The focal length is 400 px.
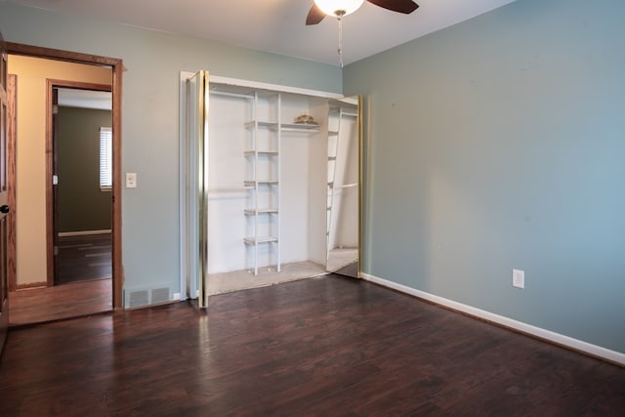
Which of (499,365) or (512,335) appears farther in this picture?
(512,335)

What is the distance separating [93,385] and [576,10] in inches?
143

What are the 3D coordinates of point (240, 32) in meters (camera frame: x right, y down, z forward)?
(-0.63, -1.55, 3.49)

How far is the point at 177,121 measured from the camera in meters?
3.51

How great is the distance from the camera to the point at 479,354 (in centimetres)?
251

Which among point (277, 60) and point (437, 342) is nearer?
point (437, 342)

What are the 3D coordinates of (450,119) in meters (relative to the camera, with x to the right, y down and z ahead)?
(1.16, -0.75, 3.35)

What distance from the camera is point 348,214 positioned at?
14.3 feet

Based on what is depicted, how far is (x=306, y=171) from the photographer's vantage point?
16.1 feet

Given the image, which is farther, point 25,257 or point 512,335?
point 25,257

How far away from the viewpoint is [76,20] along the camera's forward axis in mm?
3078

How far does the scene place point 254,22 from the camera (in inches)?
128

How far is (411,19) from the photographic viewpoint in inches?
124

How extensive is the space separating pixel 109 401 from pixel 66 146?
21.3ft

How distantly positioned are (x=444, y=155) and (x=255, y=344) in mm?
2166

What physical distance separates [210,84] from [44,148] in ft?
5.95

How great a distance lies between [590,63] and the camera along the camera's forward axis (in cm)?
249

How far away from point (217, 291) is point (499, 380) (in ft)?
8.25

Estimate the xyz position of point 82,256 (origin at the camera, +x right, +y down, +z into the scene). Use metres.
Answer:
(-3.17, 0.66, 5.47)

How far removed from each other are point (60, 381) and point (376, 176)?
309 centimetres

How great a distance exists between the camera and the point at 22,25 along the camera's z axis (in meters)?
2.90

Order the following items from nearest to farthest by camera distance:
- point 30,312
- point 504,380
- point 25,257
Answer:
point 504,380, point 30,312, point 25,257

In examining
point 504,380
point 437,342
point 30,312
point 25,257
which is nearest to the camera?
point 504,380
